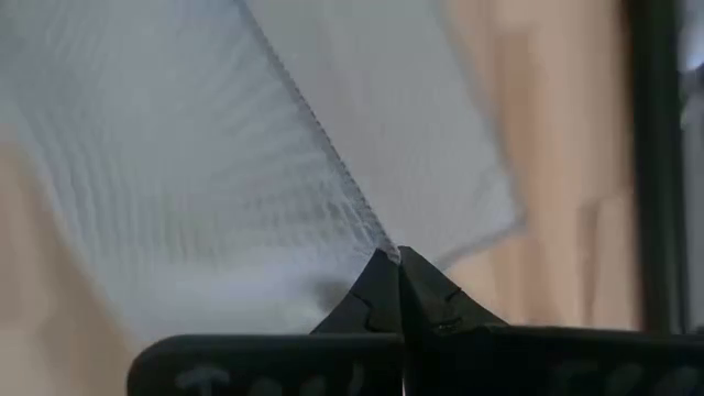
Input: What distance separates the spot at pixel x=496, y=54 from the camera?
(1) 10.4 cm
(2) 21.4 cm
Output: 2
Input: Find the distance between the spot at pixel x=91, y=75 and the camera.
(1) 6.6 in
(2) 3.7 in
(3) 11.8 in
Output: 1
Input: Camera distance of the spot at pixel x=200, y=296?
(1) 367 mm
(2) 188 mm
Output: 2
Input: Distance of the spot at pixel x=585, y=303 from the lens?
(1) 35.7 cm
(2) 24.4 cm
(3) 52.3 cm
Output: 2
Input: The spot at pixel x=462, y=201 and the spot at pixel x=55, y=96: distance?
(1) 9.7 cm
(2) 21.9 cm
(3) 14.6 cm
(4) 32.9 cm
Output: 2
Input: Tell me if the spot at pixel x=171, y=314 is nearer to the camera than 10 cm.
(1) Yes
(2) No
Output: 2
